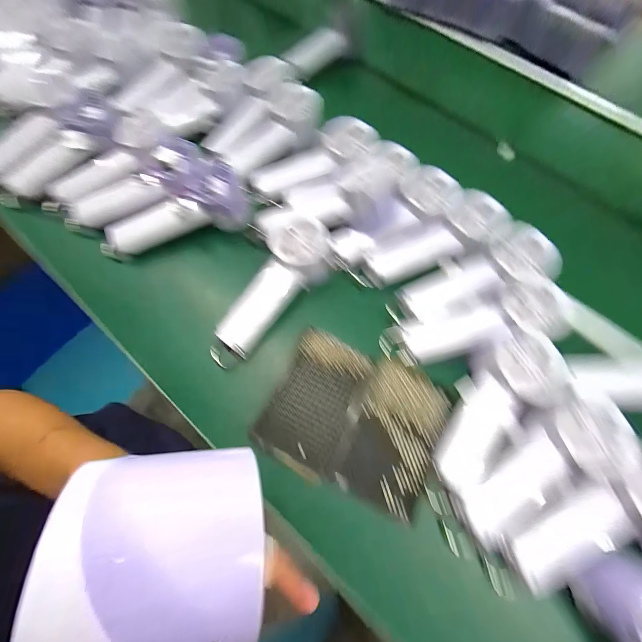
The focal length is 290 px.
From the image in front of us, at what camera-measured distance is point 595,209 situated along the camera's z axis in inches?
20.67

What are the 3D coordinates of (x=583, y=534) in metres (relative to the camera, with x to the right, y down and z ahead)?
(0.237, 0.193, 0.258)

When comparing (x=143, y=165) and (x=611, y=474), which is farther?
(x=143, y=165)

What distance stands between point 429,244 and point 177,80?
1.513ft

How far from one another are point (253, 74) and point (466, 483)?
2.020ft

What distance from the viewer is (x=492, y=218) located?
34.5 centimetres

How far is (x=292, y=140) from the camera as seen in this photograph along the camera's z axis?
16.63 inches

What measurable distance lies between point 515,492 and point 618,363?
18.8 cm

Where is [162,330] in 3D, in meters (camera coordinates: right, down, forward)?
(-0.232, 0.014, 0.418)

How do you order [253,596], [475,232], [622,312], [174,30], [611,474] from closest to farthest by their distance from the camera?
[253,596] → [611,474] → [475,232] → [174,30] → [622,312]

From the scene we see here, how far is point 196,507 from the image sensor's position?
10.1cm

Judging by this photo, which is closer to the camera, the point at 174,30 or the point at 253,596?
the point at 253,596

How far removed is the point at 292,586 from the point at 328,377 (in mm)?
180

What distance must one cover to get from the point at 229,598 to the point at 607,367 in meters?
0.415

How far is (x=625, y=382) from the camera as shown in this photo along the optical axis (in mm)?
315

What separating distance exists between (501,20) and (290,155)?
57.8 cm

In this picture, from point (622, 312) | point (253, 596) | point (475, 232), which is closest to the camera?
point (253, 596)

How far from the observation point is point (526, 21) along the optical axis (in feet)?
1.824

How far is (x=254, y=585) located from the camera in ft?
0.312

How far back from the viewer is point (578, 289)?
596mm

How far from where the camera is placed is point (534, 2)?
20.99 inches

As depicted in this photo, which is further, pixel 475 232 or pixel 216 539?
pixel 475 232

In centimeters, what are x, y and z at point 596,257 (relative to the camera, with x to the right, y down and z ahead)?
(53.7, -12.4, 55.9)
